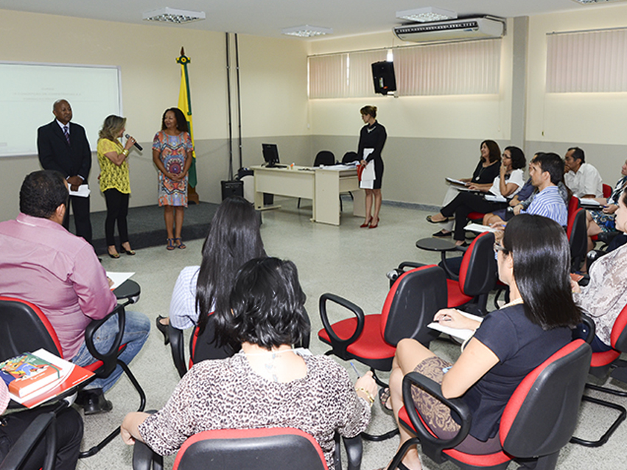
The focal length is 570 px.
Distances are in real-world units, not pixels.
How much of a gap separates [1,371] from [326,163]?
7.64 metres

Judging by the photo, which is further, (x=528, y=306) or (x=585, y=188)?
(x=585, y=188)

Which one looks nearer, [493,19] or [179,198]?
[179,198]

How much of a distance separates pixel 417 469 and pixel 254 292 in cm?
130

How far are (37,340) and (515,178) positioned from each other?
5239mm

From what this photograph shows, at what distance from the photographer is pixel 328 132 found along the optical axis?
10.4 metres

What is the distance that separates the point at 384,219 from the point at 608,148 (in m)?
3.02

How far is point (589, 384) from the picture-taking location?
3141mm

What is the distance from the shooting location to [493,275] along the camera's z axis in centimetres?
349

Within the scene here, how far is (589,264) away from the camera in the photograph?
169 inches

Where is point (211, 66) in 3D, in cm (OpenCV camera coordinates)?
(-160, -265, 899)

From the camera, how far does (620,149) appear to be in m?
7.09

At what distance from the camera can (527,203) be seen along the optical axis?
16.4 ft

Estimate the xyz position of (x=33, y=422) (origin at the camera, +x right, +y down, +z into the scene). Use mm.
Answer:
(-807, 540, 1649)

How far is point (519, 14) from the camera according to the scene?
7423mm

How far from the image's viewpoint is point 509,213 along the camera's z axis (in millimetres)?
5636

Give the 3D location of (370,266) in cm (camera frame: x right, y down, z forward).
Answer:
(57, 31, 571)

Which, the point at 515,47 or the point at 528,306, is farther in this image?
the point at 515,47

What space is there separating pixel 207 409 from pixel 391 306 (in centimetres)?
133

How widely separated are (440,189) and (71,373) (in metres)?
7.54

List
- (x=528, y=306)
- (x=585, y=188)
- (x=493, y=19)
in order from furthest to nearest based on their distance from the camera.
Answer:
1. (x=493, y=19)
2. (x=585, y=188)
3. (x=528, y=306)

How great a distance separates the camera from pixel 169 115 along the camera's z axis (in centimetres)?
620

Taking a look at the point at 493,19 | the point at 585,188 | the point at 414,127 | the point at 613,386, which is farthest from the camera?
the point at 414,127
